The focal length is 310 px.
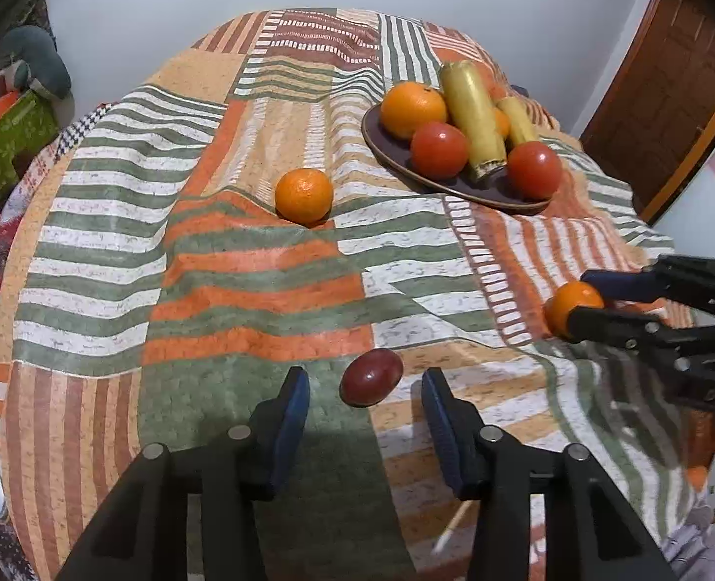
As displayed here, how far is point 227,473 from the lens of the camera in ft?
0.197

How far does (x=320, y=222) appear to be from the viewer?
7.57 inches

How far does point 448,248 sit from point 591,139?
90.79 inches

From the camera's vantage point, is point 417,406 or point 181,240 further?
point 181,240

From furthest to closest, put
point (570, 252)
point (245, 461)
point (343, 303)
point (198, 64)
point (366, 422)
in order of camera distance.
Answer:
point (198, 64) → point (570, 252) → point (343, 303) → point (366, 422) → point (245, 461)

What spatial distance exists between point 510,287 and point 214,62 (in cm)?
42.4

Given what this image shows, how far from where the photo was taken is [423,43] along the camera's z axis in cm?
42.7

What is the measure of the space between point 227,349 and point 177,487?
68mm

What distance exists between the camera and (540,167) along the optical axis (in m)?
0.191

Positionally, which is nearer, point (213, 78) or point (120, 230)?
point (120, 230)

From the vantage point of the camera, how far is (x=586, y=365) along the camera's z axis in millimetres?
116

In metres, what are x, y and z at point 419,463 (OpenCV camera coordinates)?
(0.023, 0.066, 0.101)

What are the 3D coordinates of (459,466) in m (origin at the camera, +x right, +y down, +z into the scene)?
(0.027, 0.046, 0.067)

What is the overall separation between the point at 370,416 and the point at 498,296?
0.100m

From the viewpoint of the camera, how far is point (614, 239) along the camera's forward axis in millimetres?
213

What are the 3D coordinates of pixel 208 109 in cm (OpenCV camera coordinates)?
(-15.8, -19.1, 25.0)

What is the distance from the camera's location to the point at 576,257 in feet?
0.626

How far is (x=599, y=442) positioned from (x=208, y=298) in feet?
0.667

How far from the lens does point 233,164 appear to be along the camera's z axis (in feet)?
0.648

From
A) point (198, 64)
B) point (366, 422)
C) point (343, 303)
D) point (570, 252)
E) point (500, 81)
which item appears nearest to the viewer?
point (366, 422)

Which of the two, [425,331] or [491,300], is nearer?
[425,331]

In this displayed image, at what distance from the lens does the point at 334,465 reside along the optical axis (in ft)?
0.329

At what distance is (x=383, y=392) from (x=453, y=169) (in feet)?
0.566
